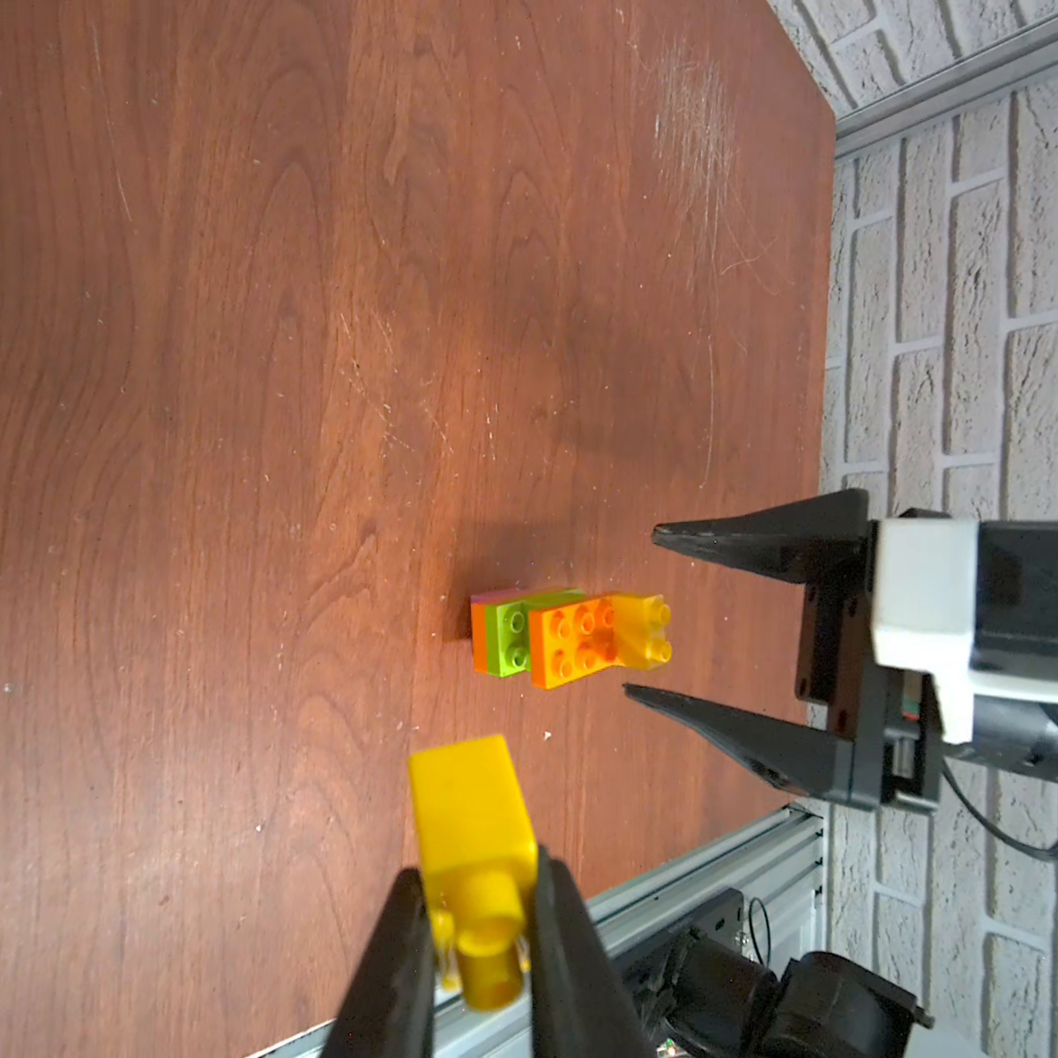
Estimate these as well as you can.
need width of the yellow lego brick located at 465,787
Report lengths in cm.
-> 1.4 centimetres
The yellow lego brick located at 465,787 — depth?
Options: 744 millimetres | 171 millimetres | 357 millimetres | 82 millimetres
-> 82 millimetres
